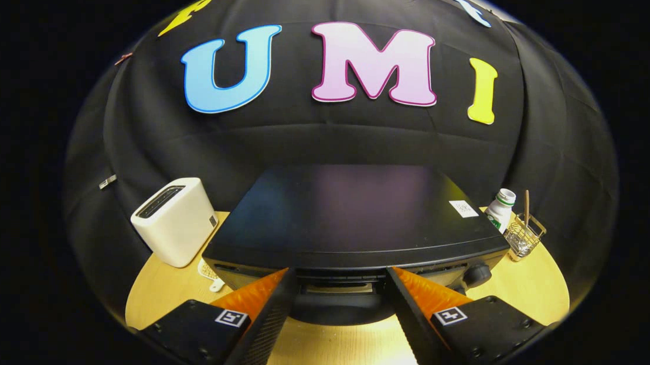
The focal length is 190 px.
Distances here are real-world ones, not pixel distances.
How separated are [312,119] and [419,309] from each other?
50.5 centimetres

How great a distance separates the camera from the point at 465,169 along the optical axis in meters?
0.564

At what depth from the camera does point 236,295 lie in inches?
3.58

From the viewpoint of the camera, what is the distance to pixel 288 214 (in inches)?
8.10

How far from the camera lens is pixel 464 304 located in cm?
5.6

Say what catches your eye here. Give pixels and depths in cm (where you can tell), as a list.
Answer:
- table (339, 350)
- handle (339, 312)
- oven (350, 216): 20.0 cm

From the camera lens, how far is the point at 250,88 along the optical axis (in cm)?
43.6

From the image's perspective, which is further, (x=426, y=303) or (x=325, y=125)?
(x=325, y=125)

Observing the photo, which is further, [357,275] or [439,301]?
[357,275]

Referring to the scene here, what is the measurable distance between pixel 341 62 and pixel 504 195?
506mm

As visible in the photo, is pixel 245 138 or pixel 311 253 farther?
pixel 245 138

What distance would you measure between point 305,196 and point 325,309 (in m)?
0.153

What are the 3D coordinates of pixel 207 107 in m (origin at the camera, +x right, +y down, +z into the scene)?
(-0.350, -0.255, 0.448)

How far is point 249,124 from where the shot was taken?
486 mm

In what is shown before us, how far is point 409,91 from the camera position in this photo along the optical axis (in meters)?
0.445

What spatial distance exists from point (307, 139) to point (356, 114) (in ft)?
0.506

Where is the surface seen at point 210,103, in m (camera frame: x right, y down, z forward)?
(-0.339, -0.269, 0.442)

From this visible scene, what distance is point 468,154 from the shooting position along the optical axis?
0.535m
